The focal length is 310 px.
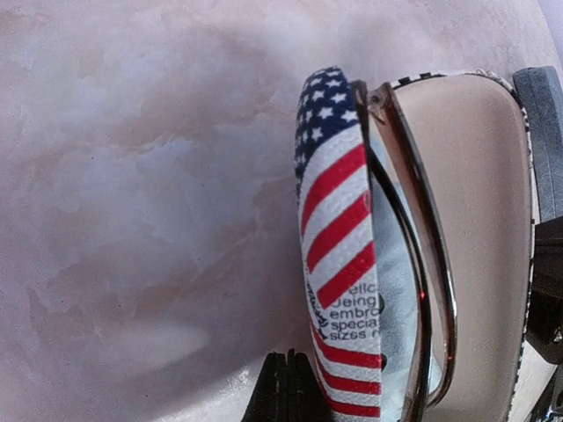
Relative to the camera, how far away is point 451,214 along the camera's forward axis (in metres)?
0.09

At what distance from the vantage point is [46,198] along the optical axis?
74 millimetres

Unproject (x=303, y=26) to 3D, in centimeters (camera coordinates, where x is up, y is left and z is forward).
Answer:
(7.5, -0.8, 11.1)

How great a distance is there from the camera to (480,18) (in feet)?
0.60

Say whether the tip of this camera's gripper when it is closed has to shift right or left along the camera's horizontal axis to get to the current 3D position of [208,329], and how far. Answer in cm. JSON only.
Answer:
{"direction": "left", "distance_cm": 2.6}

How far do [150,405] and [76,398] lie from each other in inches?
1.05

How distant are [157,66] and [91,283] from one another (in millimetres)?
71

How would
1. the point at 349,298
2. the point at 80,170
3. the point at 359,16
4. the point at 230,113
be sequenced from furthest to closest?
the point at 359,16, the point at 230,113, the point at 80,170, the point at 349,298

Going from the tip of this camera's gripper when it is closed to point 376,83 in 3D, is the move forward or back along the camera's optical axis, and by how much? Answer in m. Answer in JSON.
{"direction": "forward", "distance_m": 0.033}

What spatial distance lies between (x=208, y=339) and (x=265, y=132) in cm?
7.3

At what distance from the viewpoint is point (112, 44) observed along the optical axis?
8.1cm

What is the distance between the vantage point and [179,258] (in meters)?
0.09

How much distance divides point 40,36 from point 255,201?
96mm

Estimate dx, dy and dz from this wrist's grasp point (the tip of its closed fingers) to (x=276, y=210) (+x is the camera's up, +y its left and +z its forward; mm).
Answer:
(51, 3, 12)

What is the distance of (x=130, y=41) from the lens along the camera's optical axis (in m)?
0.08

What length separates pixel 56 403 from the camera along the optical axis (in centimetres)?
7.2

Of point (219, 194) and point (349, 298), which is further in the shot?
point (219, 194)

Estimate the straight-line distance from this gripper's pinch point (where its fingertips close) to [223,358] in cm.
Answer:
2.2

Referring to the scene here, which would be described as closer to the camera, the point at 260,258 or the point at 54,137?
the point at 54,137

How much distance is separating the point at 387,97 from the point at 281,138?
0.132 ft

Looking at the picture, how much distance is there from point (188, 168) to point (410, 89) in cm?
7.4

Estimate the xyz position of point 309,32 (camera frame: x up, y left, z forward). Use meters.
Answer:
(0.073, -0.011, 0.112)

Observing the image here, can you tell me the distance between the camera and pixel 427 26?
0.15 m

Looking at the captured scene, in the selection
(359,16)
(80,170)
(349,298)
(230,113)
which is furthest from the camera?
(359,16)

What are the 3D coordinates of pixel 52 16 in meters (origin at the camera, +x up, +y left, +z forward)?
(0.066, 0.078, 0.070)

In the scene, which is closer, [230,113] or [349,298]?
[349,298]

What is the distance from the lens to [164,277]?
0.297 feet
